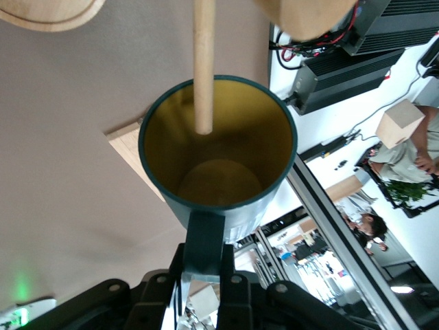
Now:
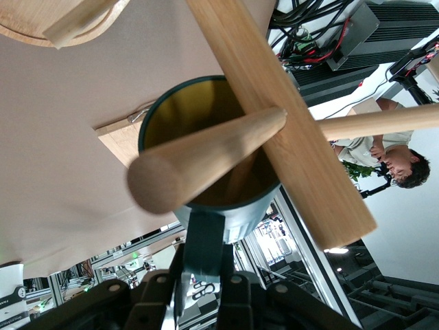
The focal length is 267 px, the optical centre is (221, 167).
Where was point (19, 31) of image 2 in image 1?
[13, 14]
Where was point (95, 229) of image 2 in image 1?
[124, 260]
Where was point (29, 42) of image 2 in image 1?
[24, 25]
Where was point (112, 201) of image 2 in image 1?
[137, 226]
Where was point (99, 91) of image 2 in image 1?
[104, 88]
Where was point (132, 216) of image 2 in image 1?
[161, 245]
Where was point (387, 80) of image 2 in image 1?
[421, 75]
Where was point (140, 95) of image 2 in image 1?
[147, 93]
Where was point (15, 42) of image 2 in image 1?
[13, 30]
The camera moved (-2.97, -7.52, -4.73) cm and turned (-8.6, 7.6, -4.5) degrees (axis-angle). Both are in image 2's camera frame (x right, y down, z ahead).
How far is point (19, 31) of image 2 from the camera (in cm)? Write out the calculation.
Same point in image 1: (13, 14)
Lens distortion: small
With the camera's turn undone = (13, 14) rotated by (8.6, -7.6, 4.5) degrees = (-64, -94)
Disparity in y = -94 - 31 = -125 px
Pixels from centre = -94 - 167 = -261 px
Depth = (focal length * move down - pixels from centre * move ahead) / disparity = (267 * (-7.52) - (-261) * (-4.73)) / (-125) = (-2007.84 - 1234.53) / (-125) = -3242.37 / (-125) = 25.9 cm
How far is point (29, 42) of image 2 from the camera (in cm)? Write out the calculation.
Same point in image 1: (24, 25)
Lens distortion: small
With the camera's turn undone = (24, 25) rotated by (8.6, -7.6, 4.5) degrees = (-48, -76)
Disparity in y = -76 - 42 = -118 px
Pixels from centre = -76 - 167 = -243 px
Depth = (focal length * move down - pixels from centre * move ahead) / disparity = (267 * (-7.52) - (-243) * (-4.73)) / (-118) = (-2007.84 - 1149.39) / (-118) = -3157.23 / (-118) = 26.8 cm
